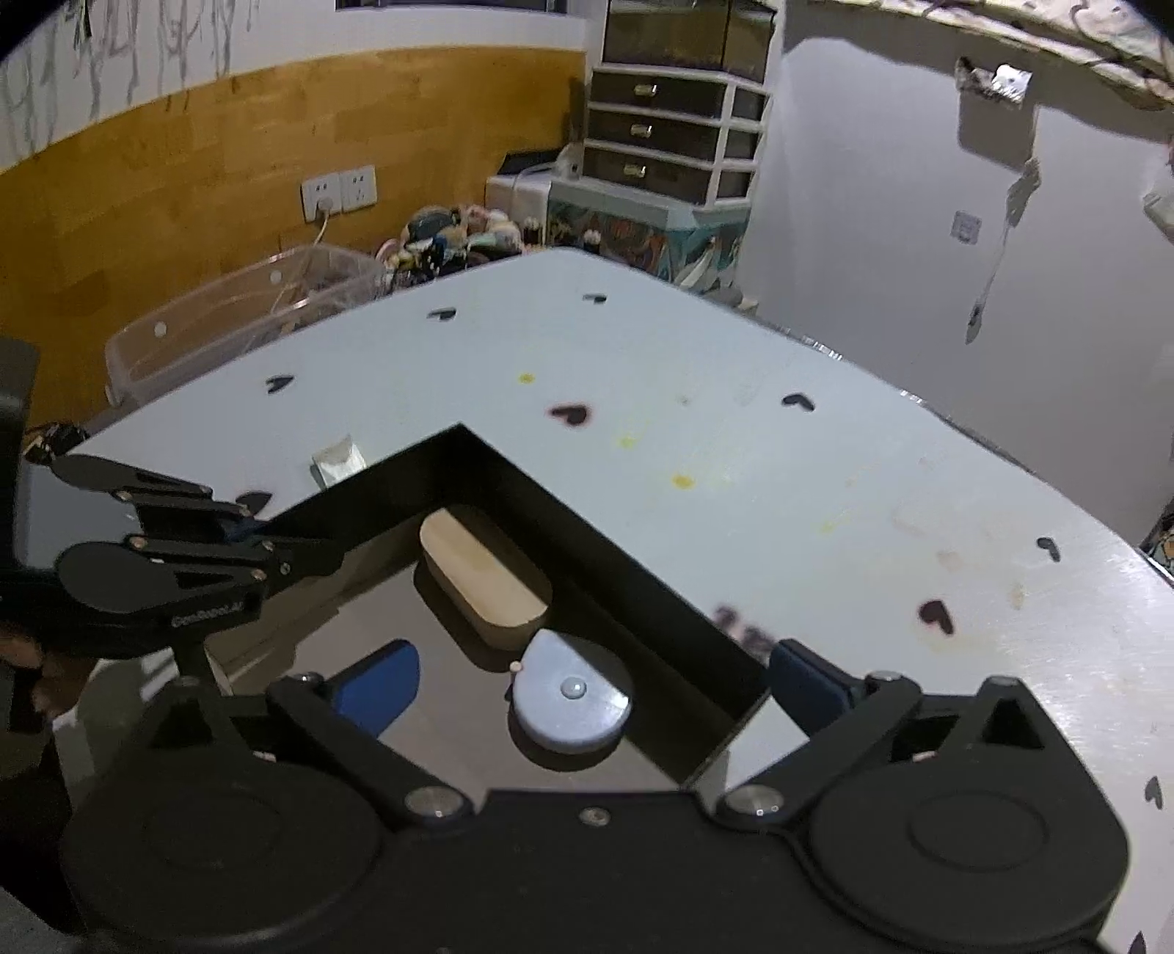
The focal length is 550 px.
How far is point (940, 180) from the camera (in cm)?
75.2
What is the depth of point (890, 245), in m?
0.902
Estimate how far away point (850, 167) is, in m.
0.869
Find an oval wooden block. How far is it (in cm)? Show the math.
Position in the image: (483, 571)
Endpoints: (453, 600), (516, 547)
Apparent size = √((516 - 453)² + (600 - 547)²) = 82 px
Real size ≈ 4.1 cm
Distance = focal length · real size / apparent size = 550 · 4.1 / 82 = 27.5 cm
